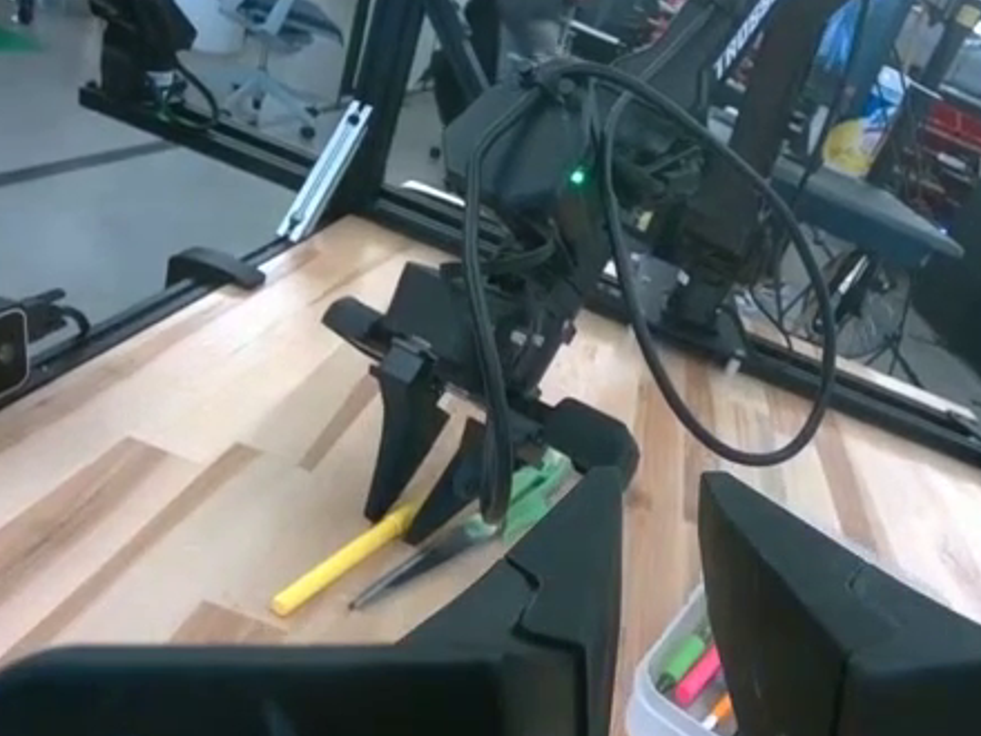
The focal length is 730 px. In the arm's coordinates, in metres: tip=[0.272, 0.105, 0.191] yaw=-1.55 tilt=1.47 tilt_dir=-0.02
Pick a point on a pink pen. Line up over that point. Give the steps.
Pink pen: pixel (696, 679)
Spot straight below the gripper: below the picture
Error right in the picture ≈ 0.126 m
Error up in the picture ≈ 0.162 m
Picture right, in the arm's axes = (cos(yaw), sin(yaw)) = (cos(-1.55), sin(-1.55)) = (0.021, -1.000)
Picture up, in the arm's axes = (-sin(yaw), cos(yaw)) = (1.000, 0.021)
Move = error right × picture right + error up × picture up = 0.126 × (0.021, -1.000) + 0.162 × (1.000, 0.021) = (0.165, -0.123) m
Goal = tip + move = (0.272, 0.105) + (0.165, -0.123) = (0.437, -0.018) m
Length of the move = √(0.165² + (-0.123)²) = 0.206 m
Lined up before the move (within 0.02 m)? 0.206 ≥ 0.02, so no
